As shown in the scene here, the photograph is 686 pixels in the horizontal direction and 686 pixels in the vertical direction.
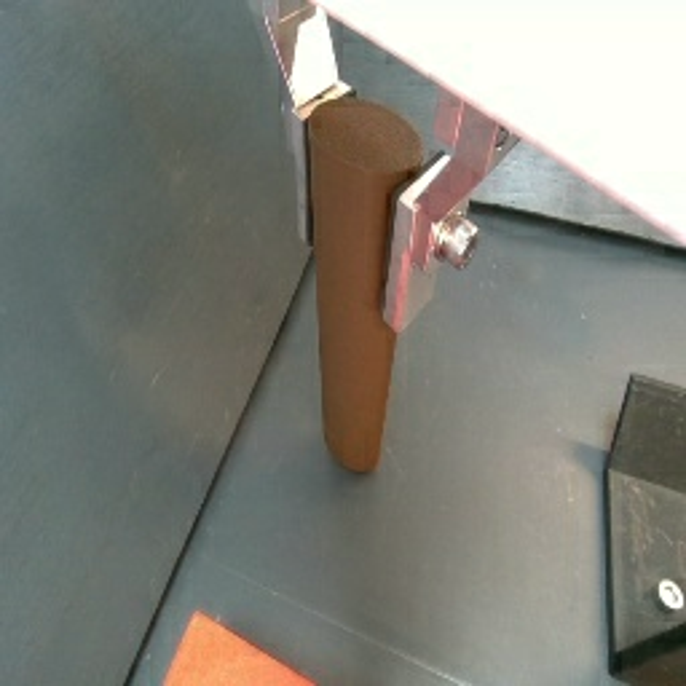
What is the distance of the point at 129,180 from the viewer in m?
0.229

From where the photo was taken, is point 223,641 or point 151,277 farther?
point 151,277

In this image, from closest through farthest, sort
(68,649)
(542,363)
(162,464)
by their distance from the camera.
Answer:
(68,649) → (162,464) → (542,363)

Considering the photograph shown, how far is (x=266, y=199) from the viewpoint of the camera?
29.2cm

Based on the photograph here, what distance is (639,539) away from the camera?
209 millimetres

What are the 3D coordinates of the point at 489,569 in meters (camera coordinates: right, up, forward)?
(0.079, -0.086, 0.213)

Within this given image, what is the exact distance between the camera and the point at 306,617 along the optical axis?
20.7 cm

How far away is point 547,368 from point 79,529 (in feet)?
0.880

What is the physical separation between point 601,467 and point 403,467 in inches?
4.37

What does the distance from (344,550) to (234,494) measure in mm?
67

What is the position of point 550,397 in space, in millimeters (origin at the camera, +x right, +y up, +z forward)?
(132, -24, 256)

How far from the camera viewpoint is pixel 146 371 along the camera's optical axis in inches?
8.62

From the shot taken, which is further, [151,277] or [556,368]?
[556,368]

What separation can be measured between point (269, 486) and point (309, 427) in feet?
0.117

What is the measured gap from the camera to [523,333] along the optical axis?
279 mm

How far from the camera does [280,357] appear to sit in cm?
28.2

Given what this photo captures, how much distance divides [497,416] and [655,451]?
7.9 centimetres

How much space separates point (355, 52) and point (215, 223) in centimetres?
17.6

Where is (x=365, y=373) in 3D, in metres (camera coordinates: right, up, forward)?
(0.014, -0.009, 0.188)

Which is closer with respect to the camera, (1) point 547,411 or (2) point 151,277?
(2) point 151,277

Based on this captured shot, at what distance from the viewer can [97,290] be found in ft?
0.685

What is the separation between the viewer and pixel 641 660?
16.8cm

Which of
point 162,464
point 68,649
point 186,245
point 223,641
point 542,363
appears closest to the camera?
point 223,641
